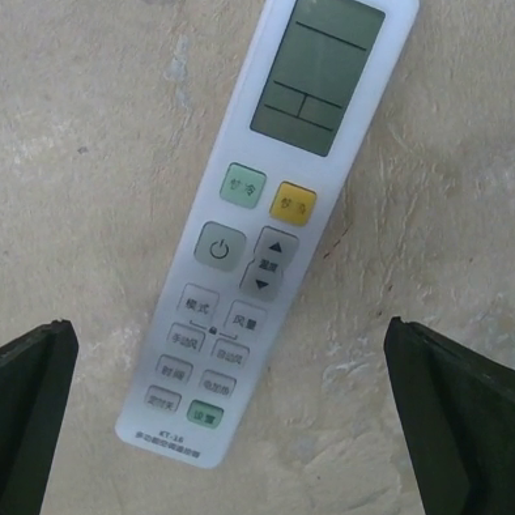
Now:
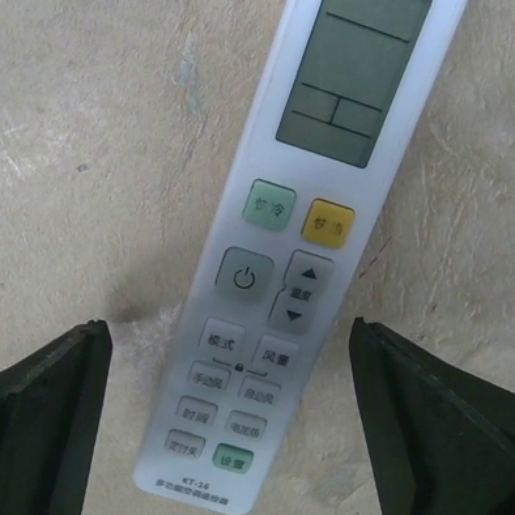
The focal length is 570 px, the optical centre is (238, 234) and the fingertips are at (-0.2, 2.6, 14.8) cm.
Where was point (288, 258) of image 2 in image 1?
[258, 233]
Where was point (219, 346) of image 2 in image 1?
[196, 310]
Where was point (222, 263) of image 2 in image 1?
[201, 236]
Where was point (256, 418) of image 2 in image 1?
[227, 378]
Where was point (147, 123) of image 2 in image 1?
[140, 113]
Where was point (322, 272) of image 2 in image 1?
[287, 247]
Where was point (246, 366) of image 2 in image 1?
[219, 329]
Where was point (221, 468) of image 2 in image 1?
[194, 422]
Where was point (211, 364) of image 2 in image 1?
[188, 326]
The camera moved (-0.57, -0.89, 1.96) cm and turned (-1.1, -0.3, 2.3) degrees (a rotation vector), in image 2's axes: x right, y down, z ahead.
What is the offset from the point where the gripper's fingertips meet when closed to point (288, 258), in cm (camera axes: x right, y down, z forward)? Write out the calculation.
In image 1: (258, 233)
Lens distortion: small
With the camera's turn undone = (258, 233) rotated by (1.1, 0.3, -2.3) degrees = (261, 221)
Shift in y = 221 - 258 = -37 px
Pixels from centre = 221 - 234 = -13 px
Depth = (focal length * move down - pixels from centre * move ahead) / shift = (570 * (-0.89) - (-13) * 1.96) / (-37) = (-507.3 - (-25.48)) / (-37) = -481.82 / (-37) = 13.0 cm
Right of the camera = (x - centre x) * depth / focal length = (288 - 238) * 13.0 / 570 = 1.1 cm
Down from the camera = (y - centre y) * depth / focal length = (258 - 234) * 13.0 / 570 = 0.5 cm
From the fingertips = (right, down, depth) - fingertips = (1.1, 0.5, 13.0) - (-0.2, 2.6, 14.8) = (1.3, -2.1, -1.8) cm
Would the fingertips close on that exact spot? no
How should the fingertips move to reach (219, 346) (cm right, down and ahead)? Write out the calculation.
In image 1: (196, 310)
Lens distortion: small
With the camera's turn undone = (196, 310) rotated by (1.1, 0.3, -2.3) degrees = (202, 300)
Shift in y = 300 - 346 = -46 px
Pixels from centre = 300 - 234 = 66 px
Depth = (focal length * move down - pixels from centre * move ahead) / shift = (570 * (-0.89) - 66 * 1.96) / (-46) = (-507.3 - 129.36) / (-46) = -636.66 / (-46) = 13.8 cm
Right of the camera = (x - centre x) * depth / focal length = (219 - 238) * 13.8 / 570 = -0.5 cm
Down from the camera = (y - centre y) * depth / focal length = (346 - 234) * 13.8 / 570 = 2.7 cm
From the fingertips = (right, down, depth) - fingertips = (-0.5, 2.7, 13.8) - (-0.2, 2.6, 14.8) = (-0.3, 0.1, -1.0) cm
Would the fingertips close on that exact spot? yes
